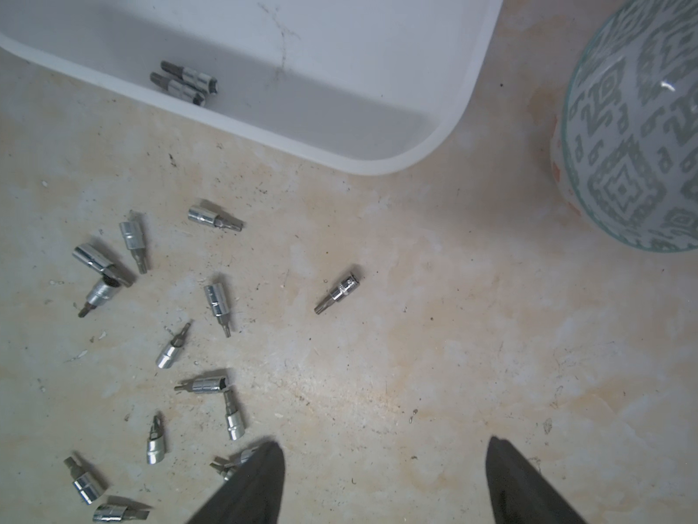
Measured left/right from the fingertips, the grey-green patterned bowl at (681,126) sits 17.7 cm right.
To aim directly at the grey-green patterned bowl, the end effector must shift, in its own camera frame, up.
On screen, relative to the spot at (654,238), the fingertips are lower.
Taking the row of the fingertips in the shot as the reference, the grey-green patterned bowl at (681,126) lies above it.
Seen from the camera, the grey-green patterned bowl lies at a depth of 17.8 cm.
